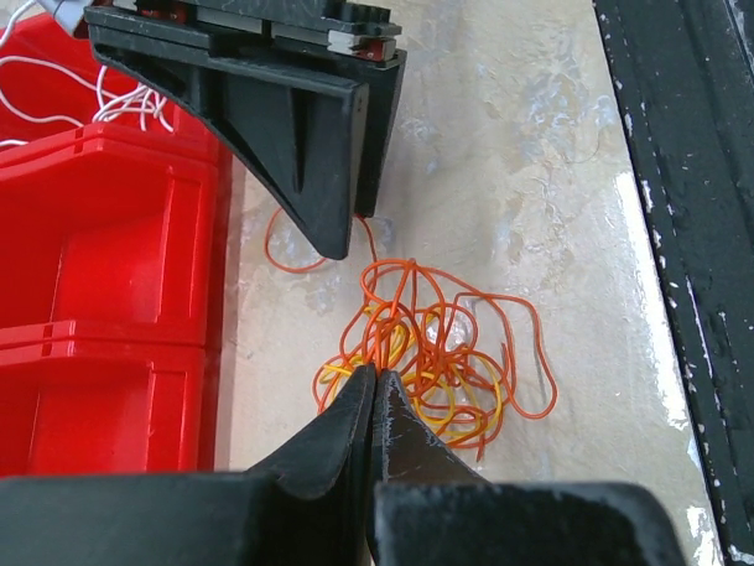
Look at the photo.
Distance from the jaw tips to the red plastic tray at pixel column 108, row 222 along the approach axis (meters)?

0.208m along the approach axis.

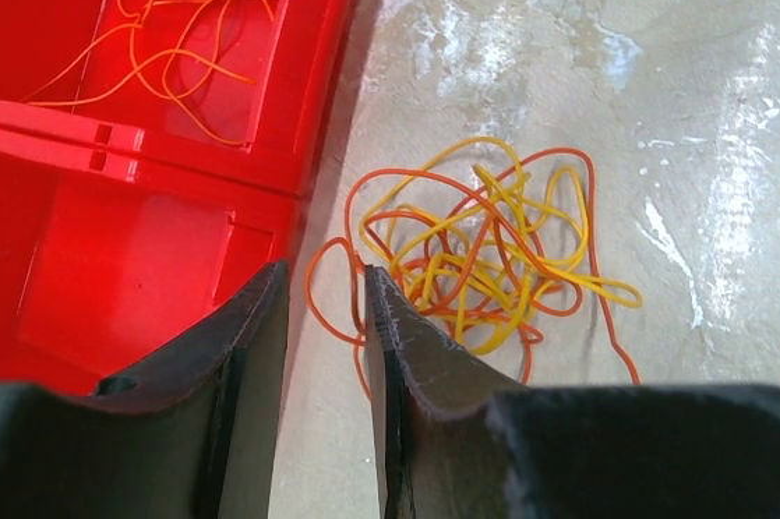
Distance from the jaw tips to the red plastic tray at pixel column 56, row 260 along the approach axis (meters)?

0.089m along the approach axis.

